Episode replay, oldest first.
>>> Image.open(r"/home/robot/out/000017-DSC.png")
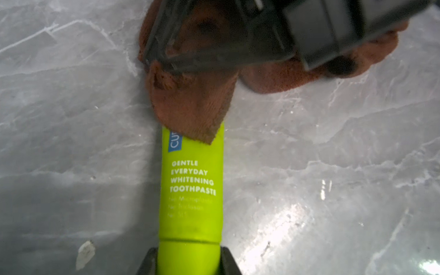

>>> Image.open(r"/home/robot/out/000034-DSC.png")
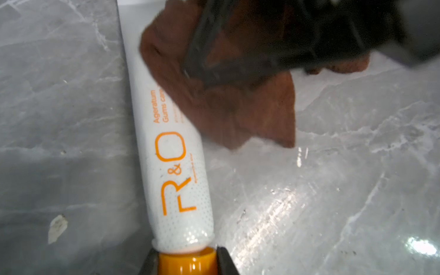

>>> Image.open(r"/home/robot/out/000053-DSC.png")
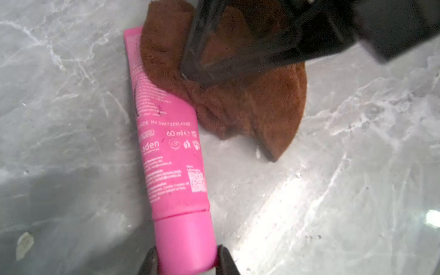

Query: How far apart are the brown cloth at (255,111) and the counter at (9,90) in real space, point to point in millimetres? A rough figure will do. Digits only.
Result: 158
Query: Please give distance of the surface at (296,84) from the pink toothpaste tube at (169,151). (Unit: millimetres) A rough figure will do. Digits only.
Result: 85
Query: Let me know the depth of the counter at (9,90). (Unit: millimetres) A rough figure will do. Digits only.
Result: 112
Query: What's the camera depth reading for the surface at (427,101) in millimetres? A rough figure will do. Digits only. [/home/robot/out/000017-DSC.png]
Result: 184
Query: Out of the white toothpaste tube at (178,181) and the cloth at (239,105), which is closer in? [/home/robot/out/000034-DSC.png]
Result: white toothpaste tube
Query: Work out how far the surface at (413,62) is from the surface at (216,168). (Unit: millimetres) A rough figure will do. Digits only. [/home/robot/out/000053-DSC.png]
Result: 182
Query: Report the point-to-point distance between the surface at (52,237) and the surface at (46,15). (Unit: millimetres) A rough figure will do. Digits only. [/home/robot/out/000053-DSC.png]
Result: 144
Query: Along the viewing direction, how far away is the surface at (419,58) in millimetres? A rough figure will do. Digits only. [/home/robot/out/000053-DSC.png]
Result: 186
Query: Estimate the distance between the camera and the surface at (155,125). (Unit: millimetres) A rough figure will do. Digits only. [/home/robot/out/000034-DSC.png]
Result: 100
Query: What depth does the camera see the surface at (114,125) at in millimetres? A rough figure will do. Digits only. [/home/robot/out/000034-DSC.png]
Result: 113
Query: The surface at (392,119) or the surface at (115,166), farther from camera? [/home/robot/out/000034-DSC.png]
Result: surface at (392,119)
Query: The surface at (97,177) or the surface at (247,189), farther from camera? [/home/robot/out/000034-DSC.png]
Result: surface at (247,189)
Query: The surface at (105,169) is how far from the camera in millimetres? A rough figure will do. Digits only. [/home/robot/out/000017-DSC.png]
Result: 109
